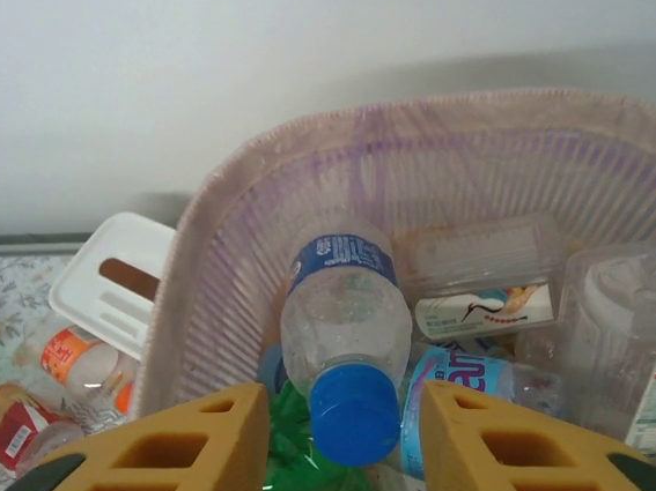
### How much farther into the scene does point 189,38 lie than point 374,425? Give it in m. Roughly is fine. Leave out the unit.
0.20

### What distance separates the blue-capped bottle at 346,333 from the camera? Give it in m. Roughly is fine. Leave out the unit.
0.18

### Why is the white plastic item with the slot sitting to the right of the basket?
It's actually to the left of the basket, not the right.

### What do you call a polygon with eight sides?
An octagon

### How far is point 139,262 from me, looking through this camera? Give it in m. Roughly is fine. Leave out the unit.
0.47

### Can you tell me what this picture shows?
A gripper with two yellow jaws reaches toward a basket holding plastic bottles and containers, with more bottles and a white plastic item lying outside it.

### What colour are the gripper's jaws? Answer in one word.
Yellow

